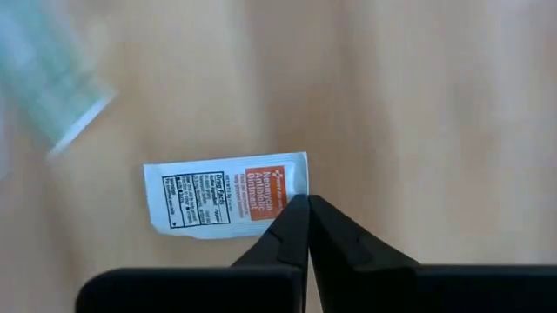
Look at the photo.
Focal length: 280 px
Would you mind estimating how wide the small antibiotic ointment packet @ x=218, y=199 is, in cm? Approximately 3.2 cm.
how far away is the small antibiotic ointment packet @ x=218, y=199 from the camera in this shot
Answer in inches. Approximately 4.4 in.
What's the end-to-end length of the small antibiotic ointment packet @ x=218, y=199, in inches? Approximately 2.6 in.
